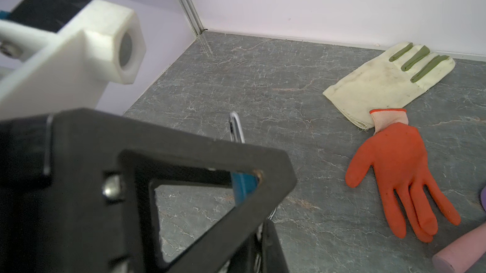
(1) If the camera panned left, would the pink handle's distance from the centre of the view grow?
Solution: yes
(2) Sorting detections by x ascending, would the pink handle come before or after an object sitting exactly at the image centre?
Solution: after
(3) If a second camera were placed far out along the first camera's view direction, facing back at it, which object would it see as closer, the cream glove @ 400,74 or the pink handle?
Solution: the cream glove
